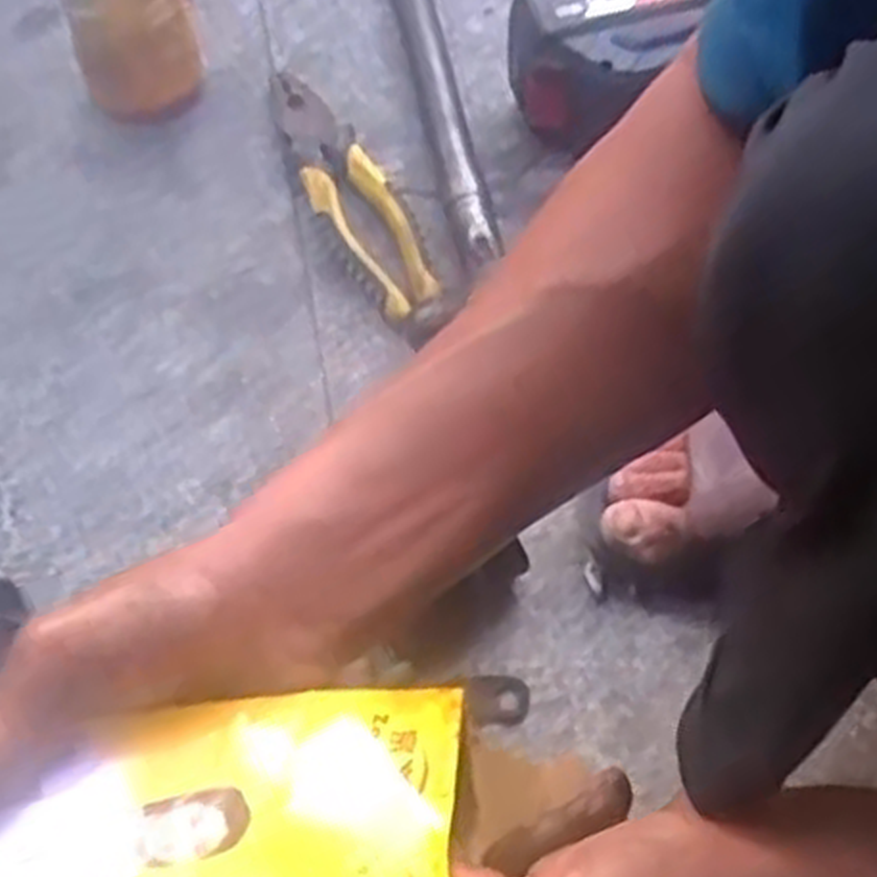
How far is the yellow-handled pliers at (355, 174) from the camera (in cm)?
66.7
